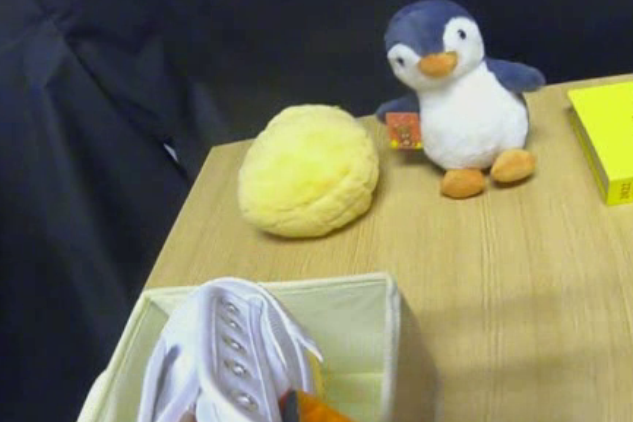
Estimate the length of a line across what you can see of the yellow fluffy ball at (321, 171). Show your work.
Real size ≈ 14.1 cm
Edge pixels: (240, 171), (377, 171)
Apparent size = 377 - 240 = 137 px
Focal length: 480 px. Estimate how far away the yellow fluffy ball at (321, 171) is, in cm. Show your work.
Depth = focal length × real size / apparent size = 480 × 14.1 / 137 = 49.4 cm
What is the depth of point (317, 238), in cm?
52.6
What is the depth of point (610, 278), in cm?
33.9
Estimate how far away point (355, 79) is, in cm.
79.3
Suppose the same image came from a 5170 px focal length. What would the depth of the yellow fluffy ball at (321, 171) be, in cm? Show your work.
Depth = focal length × real size / apparent size = 5170 × 14.1 / 137 = 532.1 cm
